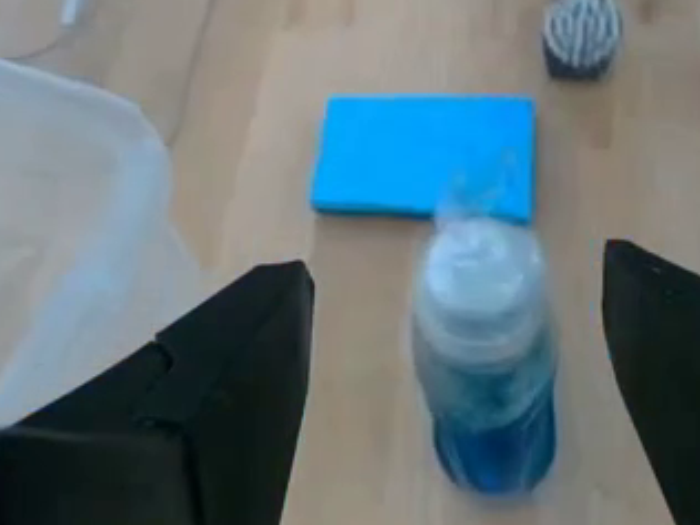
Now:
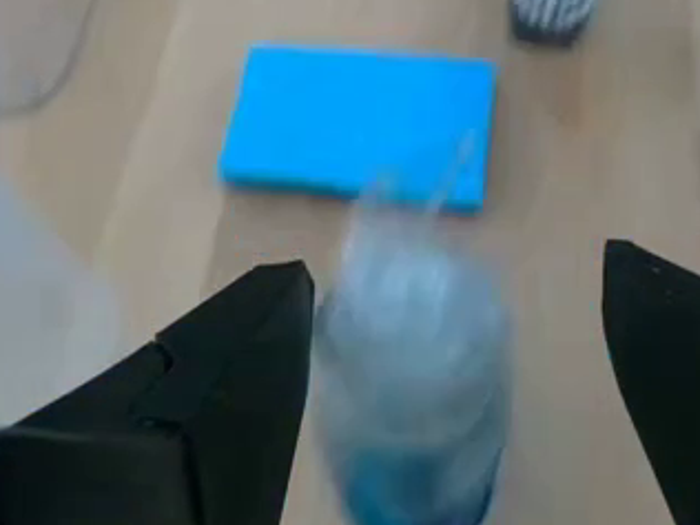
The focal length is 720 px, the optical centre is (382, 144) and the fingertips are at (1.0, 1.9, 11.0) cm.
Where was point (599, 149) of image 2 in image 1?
[629, 166]
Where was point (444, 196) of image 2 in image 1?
[499, 211]
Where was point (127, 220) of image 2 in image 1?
[237, 247]
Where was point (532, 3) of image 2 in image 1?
[563, 46]
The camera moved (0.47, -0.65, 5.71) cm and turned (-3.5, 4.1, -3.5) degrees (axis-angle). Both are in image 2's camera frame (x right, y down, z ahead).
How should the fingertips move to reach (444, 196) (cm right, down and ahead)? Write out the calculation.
Match in image 1: (499, 211)
Lens distortion: small
Corrected for the turn = (499, 211) rotated by (3.5, -4.1, 3.5) degrees = (443, 172)
Shift in y = 172 − 196 = -24 px
Pixels from centre = 172 − 144 = 28 px
Depth = (focal length × move down − pixels from centre × move ahead) / shift = (720 × (-0.65) − 28 × 5.71) / (-24) = (-468 − 159.88) / (-24) = -627.88 / (-24) = 26.2 cm
Right of the camera = (x − centre x) × depth / focal length = (444 − 382) × 26.2 / 720 = 2.3 cm
Down from the camera = (y − centre y) × depth / focal length = (196 − 144) × 26.2 / 720 = 1.9 cm
From the fingertips = (right, down, depth) − fingertips = (2.3, 1.9, 26.2) − (1.0, 1.9, 11.0) = (1.3, 0.0, 15.2) cm
If I closed now, would that point be between the fingertips? no
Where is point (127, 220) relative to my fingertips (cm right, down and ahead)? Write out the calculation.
Match in image 1: (237, 247)
Lens distortion: small
Corrected for the turn = (237, 247) rotated by (3.5, -4.1, 3.5) degrees = (179, 193)
Shift in x = 179 − 127 = 52 px
Pixels from centre = 179 − 382 = -203 px
Depth = (focal length × move right − pixels from centre × move ahead) / shift = (720 × 0.47 − (-203) × 5.71) / 52 = (338.4 − (-1159.13)) / 52 = 1497.53 / 52 = 28.8 cm
Right of the camera = (x − centre x) × depth / focal length = (127 − 382) × 28.8 / 720 = -10.2 cm
Down from the camera = (y − centre y) × depth / focal length = (220 − 144) × 28.8 / 720 = 3.0 cm
From the fingertips = (right, down, depth) − fingertips = (-10.2, 3.0, 28.8) − (1.0, 1.9, 11.0) = (-11.2, 1.1, 17.8) cm
If I closed now, would that point be between the fingertips? no
